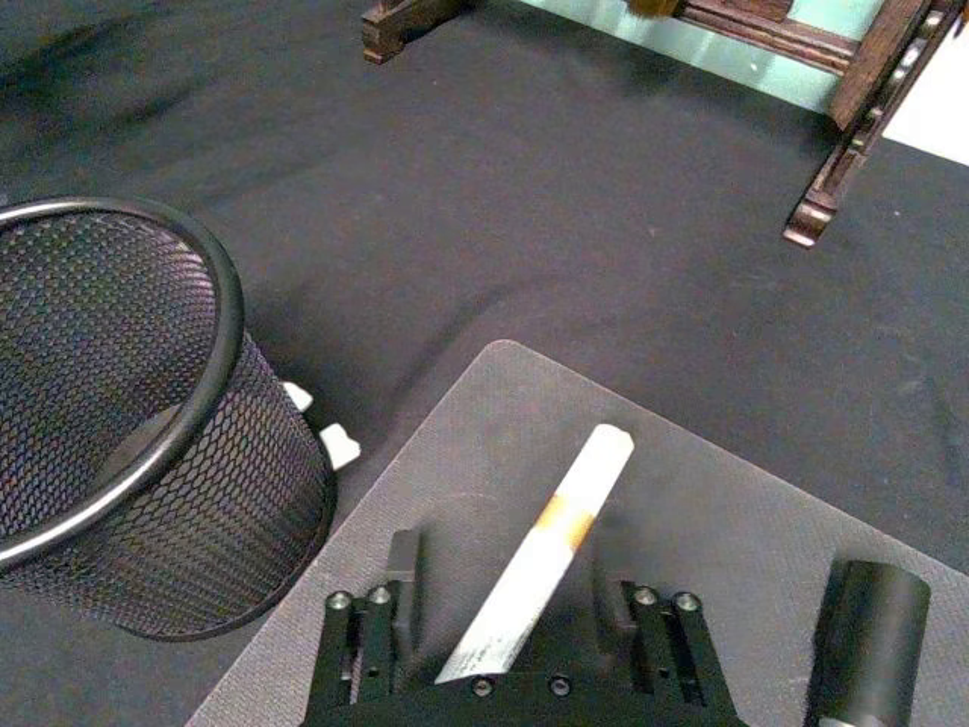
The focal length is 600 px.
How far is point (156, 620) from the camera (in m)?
0.153
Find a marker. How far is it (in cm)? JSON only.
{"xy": [548, 538], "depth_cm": 17.4}
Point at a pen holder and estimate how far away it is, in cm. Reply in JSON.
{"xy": [121, 424], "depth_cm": 19.4}
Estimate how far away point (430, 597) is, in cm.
17.8
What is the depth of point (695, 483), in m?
0.198
